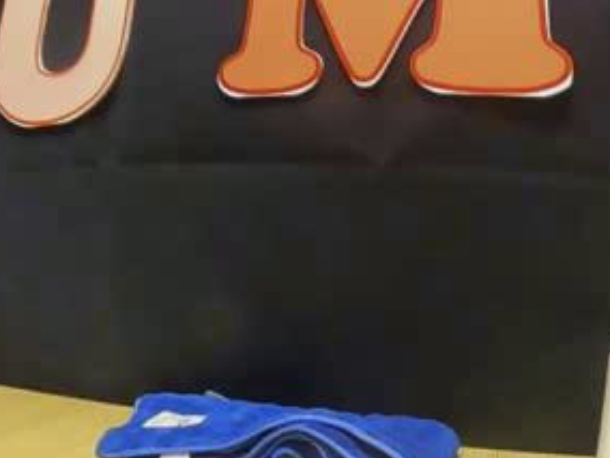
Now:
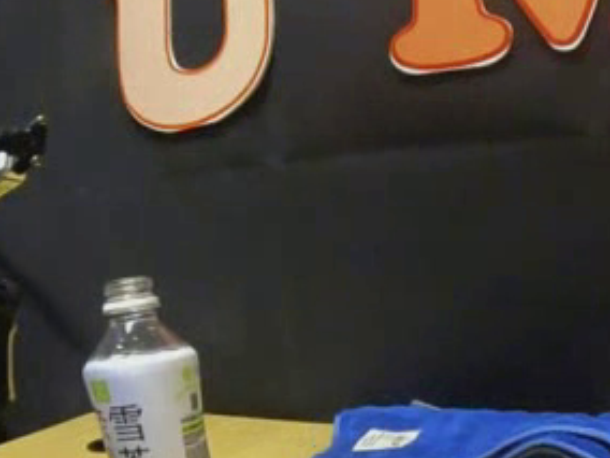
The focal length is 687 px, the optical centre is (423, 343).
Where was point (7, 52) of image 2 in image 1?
out of view
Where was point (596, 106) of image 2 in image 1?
[384, 138]
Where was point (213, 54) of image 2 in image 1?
[74, 60]
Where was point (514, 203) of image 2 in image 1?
[305, 219]
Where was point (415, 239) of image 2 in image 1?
[218, 245]
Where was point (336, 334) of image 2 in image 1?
[144, 326]
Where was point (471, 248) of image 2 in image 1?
[264, 256]
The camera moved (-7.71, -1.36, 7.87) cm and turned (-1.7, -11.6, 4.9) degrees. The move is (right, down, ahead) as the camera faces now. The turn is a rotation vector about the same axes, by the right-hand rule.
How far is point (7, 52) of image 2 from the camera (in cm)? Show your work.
Same point in image 1: out of view, so can't triangulate
Depth ≈ 86.1 cm
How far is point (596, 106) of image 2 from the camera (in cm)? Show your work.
Same point in image 1: (384, 138)
Lens distortion: too large to triangulate
Depth ≈ 54.8 cm
